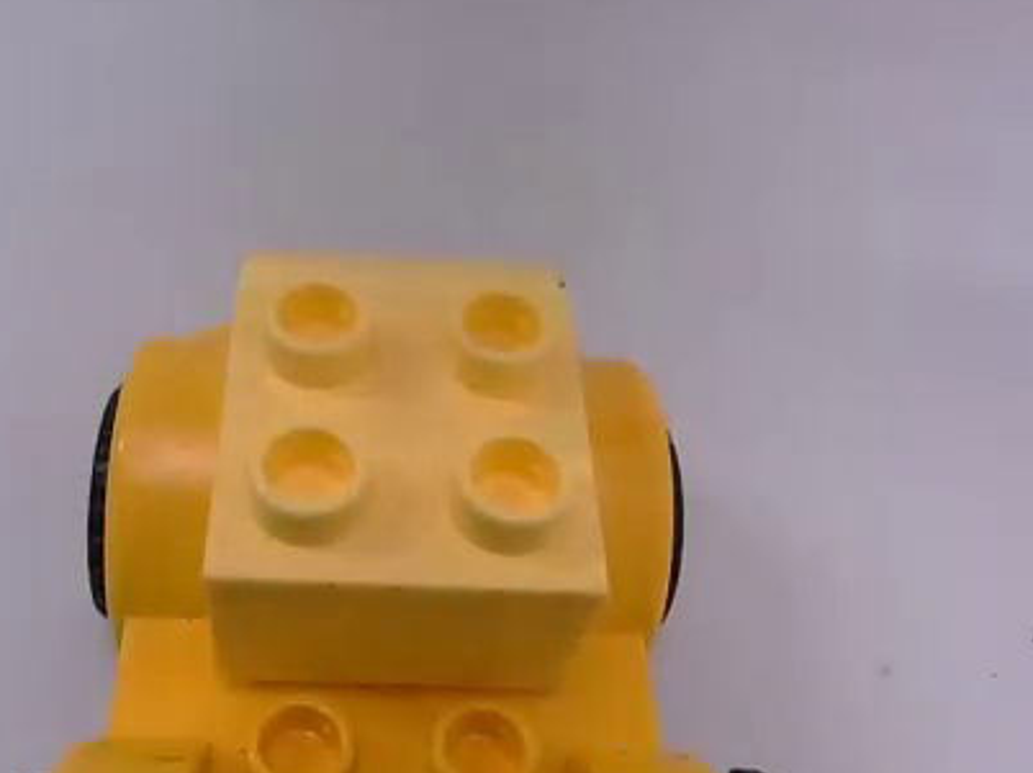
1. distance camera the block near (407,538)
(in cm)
~8.2 cm
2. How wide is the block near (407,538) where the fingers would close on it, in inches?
~1.3 in
